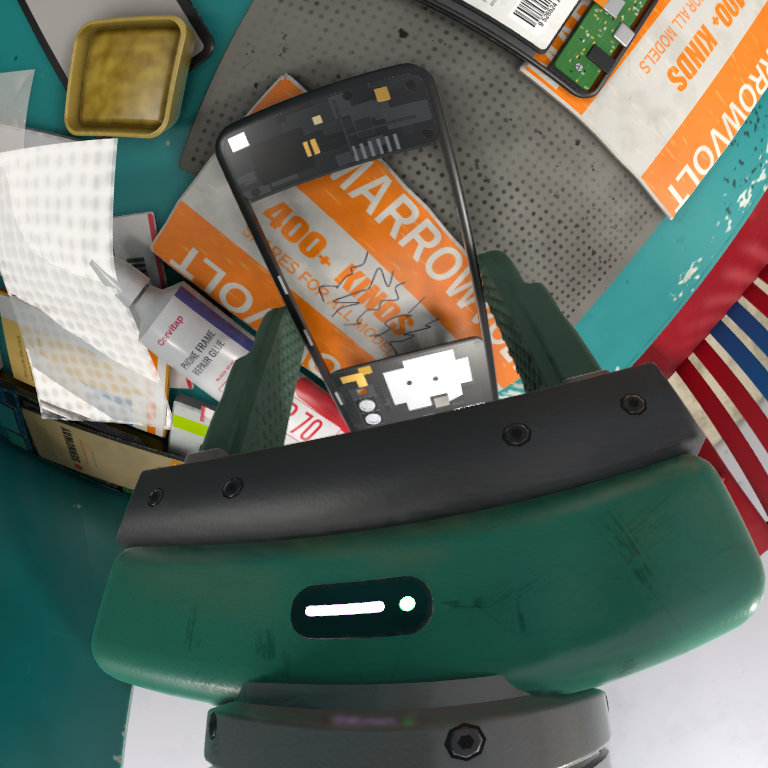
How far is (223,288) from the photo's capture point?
160mm

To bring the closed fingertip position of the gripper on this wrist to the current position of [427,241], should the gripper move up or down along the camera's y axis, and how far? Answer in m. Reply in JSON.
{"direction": "up", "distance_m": 0.025}

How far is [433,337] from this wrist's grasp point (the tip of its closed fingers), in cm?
4.0

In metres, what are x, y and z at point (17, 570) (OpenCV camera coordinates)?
(-0.245, 0.125, 0.163)

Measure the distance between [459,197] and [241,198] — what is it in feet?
0.239

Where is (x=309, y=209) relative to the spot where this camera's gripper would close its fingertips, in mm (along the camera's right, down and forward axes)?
(-29, -35, -8)

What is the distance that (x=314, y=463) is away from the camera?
2.63 inches

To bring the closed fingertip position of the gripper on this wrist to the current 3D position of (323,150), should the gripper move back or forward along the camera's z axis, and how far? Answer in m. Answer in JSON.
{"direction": "back", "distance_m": 0.040}

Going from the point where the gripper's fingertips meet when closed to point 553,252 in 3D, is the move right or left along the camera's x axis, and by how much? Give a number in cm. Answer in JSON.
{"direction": "right", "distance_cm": 7.5}

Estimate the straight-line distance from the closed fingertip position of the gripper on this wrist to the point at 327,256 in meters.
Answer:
0.031

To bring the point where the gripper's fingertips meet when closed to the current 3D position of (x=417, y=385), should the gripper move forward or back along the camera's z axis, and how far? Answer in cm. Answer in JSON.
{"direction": "forward", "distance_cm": 2.5}

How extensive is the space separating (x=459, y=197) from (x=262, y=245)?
70mm

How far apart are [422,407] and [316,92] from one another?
0.451 feet

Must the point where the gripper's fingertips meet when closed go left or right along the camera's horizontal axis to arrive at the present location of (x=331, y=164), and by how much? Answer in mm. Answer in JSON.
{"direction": "left", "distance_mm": 17}

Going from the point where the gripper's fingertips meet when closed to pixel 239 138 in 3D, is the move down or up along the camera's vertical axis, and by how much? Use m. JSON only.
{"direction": "up", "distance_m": 0.046}

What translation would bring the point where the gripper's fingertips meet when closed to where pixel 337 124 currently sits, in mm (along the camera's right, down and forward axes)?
(-15, -48, -46)

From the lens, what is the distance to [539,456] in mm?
55

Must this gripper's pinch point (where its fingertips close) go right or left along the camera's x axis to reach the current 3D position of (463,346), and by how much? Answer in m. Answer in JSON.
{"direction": "right", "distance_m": 0.032}

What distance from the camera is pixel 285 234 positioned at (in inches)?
5.78

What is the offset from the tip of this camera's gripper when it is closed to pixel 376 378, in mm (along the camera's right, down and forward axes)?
(-4, 30, 22)
